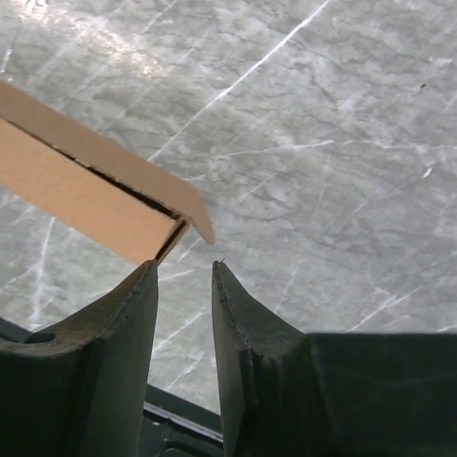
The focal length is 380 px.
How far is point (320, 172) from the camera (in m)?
0.31
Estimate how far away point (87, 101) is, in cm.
29.5
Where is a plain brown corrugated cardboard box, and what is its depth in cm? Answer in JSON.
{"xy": [75, 173], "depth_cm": 17.1}
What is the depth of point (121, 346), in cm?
8.8
